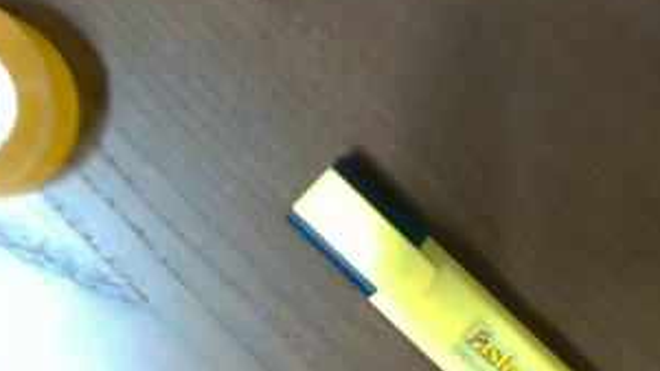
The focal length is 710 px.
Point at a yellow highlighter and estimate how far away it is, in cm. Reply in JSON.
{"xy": [448, 347], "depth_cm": 20.2}
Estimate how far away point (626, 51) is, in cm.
20.7
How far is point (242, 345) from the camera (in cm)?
21.1
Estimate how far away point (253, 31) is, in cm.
20.0
